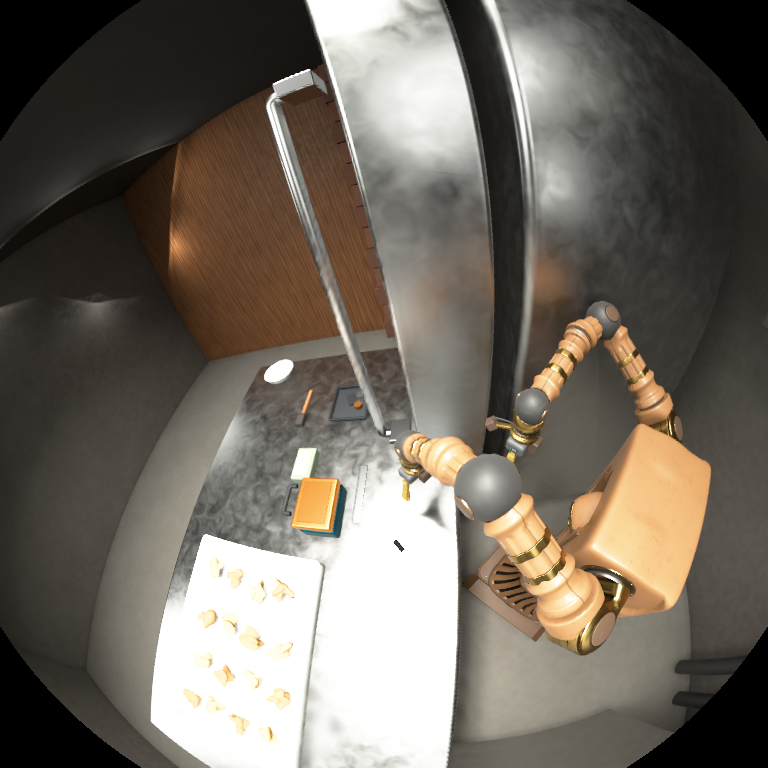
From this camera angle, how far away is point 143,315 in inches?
99.04

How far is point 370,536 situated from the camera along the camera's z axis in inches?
30.15

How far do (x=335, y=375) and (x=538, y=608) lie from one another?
49.94 inches

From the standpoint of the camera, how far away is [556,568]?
0.253m

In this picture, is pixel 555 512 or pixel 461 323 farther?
pixel 555 512

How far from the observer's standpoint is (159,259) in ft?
8.286

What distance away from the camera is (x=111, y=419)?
1.997 m

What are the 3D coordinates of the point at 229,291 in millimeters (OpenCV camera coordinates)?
(-1931, -1156, 2913)

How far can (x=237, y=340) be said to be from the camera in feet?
11.349

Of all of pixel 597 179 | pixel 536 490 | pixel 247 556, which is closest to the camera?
pixel 597 179

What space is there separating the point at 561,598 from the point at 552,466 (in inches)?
40.34

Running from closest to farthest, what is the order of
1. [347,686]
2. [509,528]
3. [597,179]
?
[509,528]
[597,179]
[347,686]

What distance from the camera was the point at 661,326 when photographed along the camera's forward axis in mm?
523

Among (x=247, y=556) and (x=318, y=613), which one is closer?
(x=318, y=613)

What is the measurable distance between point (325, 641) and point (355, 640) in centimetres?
9.2

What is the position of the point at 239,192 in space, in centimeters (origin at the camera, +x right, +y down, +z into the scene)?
(-149.1, -197.6, 206.2)

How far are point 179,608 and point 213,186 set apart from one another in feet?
11.274

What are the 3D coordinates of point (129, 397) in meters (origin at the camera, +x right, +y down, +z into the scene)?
(-3.075, 0.163, 2.291)

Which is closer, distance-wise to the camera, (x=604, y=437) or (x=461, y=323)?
(x=461, y=323)

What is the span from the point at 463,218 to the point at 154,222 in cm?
390.3

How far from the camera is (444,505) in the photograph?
79.2 cm

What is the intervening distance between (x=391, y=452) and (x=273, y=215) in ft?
8.614

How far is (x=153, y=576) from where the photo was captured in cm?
136.1
